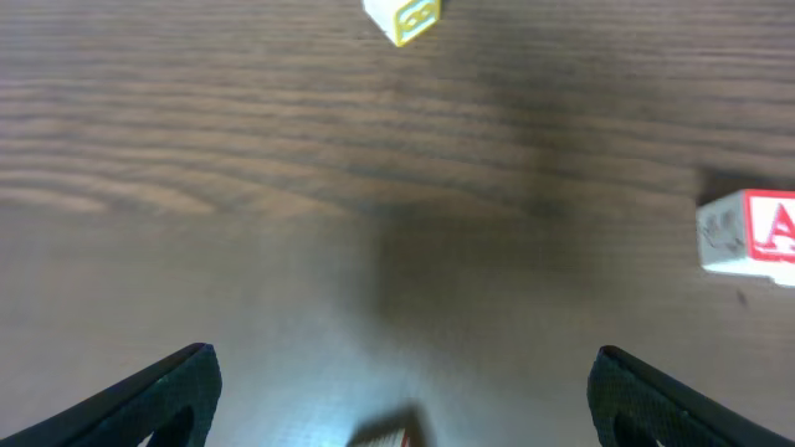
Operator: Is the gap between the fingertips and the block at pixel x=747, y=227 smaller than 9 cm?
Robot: no
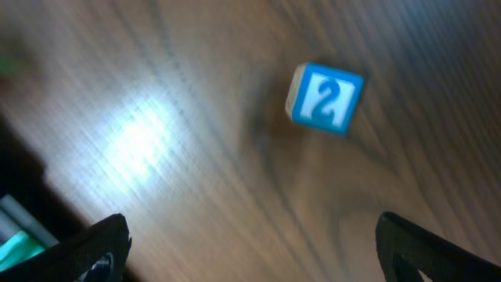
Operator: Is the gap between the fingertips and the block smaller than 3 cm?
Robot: no
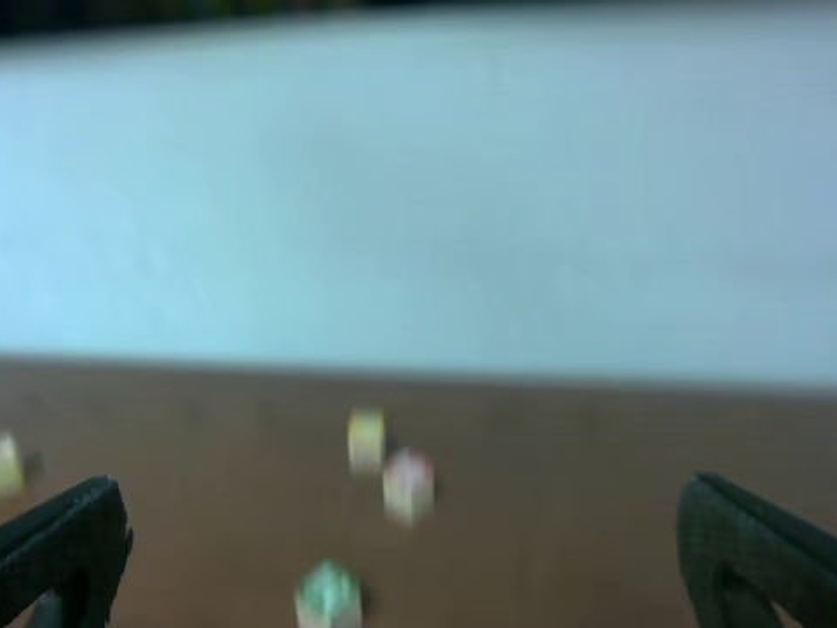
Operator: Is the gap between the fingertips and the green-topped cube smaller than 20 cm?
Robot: no
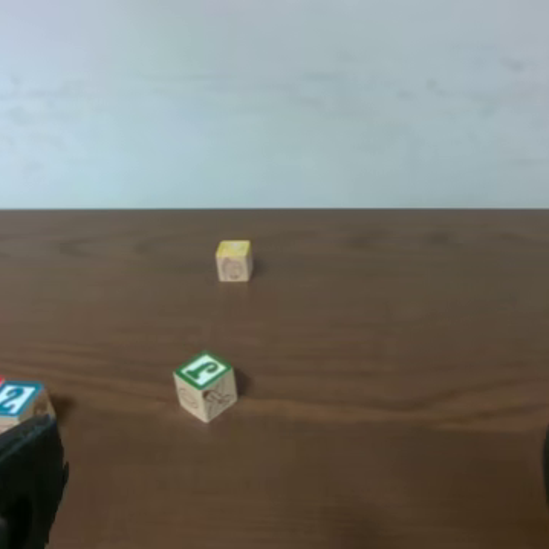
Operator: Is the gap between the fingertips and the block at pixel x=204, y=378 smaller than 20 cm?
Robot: no
